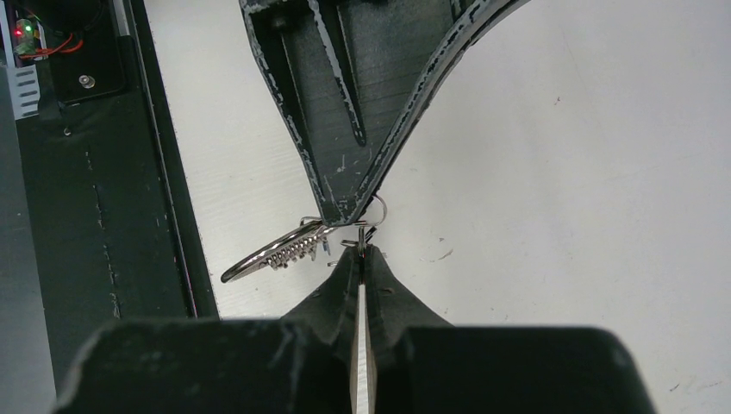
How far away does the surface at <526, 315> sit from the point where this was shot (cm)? 37.3 cm.
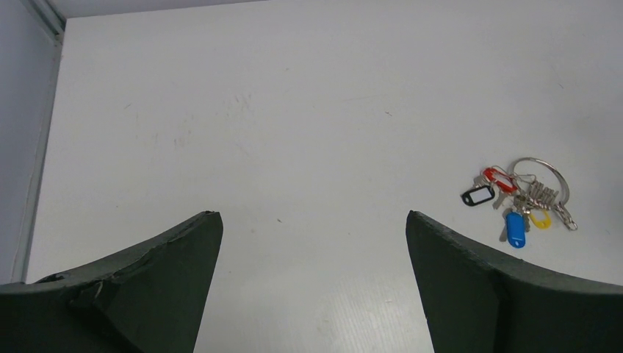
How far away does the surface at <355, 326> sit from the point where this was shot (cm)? 35.0 cm.
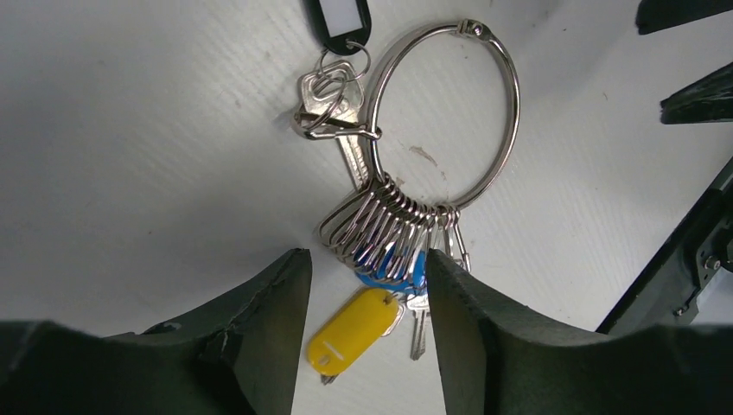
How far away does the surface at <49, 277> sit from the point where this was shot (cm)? 11.6 cm.
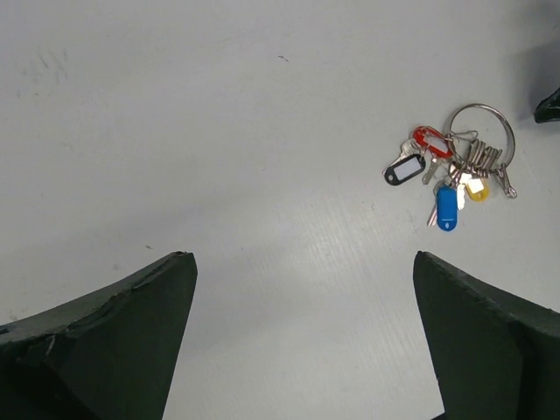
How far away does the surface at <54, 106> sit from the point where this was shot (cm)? 38.8 cm.
